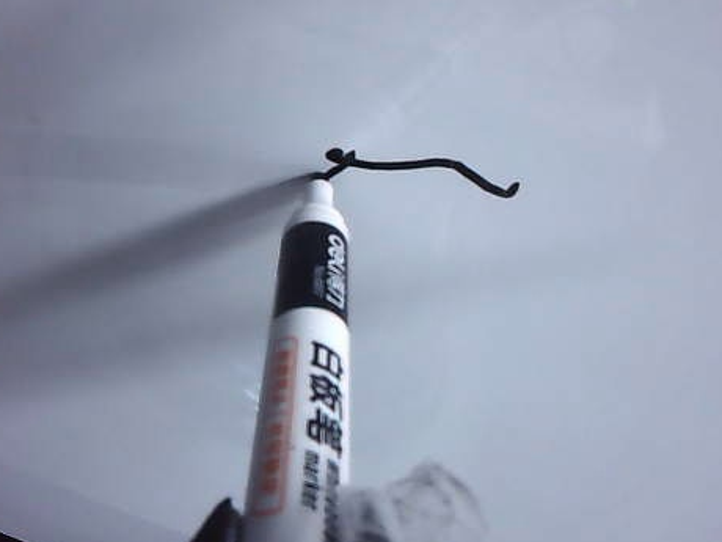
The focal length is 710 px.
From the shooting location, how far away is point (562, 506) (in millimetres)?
250

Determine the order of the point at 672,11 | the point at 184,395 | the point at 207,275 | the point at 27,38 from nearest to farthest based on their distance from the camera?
the point at 672,11 < the point at 27,38 < the point at 207,275 < the point at 184,395

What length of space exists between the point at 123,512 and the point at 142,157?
22.2 centimetres

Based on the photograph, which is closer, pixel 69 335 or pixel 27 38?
pixel 27 38

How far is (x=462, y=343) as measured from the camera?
0.209m

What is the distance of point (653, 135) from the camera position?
151mm

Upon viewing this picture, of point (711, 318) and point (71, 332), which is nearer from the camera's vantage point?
point (711, 318)

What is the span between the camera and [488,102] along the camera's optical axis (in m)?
0.155

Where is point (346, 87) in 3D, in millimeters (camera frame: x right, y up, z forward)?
(-3, 42, 162)

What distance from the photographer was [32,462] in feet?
1.112

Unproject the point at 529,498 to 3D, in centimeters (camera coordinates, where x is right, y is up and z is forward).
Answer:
(5.9, -7.9, 25.3)

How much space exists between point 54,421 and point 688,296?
25.4cm

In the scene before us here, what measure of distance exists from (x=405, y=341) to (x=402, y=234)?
41 millimetres

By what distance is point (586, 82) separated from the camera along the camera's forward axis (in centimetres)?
14.7

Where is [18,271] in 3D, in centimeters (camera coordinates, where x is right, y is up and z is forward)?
(-11.5, 0.0, 24.1)

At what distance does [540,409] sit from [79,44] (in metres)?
0.164

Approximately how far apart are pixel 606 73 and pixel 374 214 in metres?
0.067

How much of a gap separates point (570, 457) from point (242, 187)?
5.29 inches

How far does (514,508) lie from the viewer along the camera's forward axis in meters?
0.259

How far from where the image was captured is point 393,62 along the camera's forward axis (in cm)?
15.5

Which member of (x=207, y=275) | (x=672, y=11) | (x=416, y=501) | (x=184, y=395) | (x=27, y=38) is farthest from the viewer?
(x=184, y=395)

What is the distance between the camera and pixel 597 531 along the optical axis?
0.255 metres

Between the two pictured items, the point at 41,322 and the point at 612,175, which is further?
the point at 41,322
